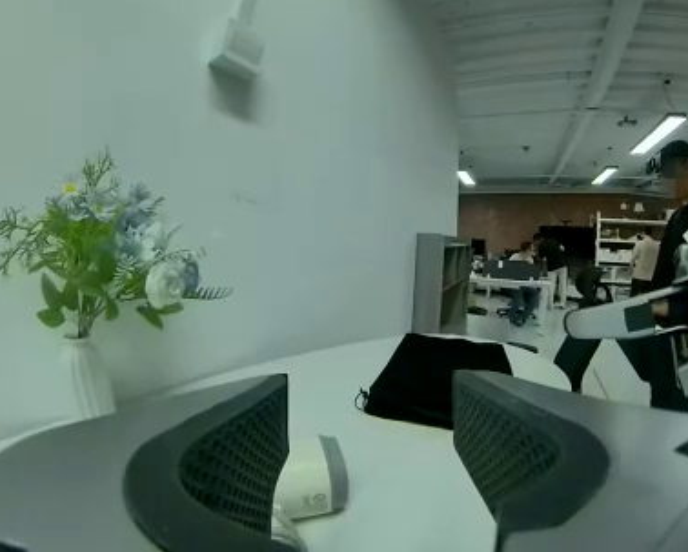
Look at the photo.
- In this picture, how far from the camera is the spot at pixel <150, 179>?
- The estimated depth of the spot at pixel <150, 179> from the camera is 35.4cm.
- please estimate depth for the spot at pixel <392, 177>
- The distance between the lens and the spot at pixel <392, 177> is 102.4cm.
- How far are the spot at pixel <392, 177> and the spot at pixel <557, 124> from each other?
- The real-world distance between the spot at pixel <392, 177> and the spot at pixel <557, 124> is approximately 342.0cm.
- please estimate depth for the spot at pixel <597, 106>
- The camera's distance to the spot at pixel <597, 106> comes out to 188.8cm.
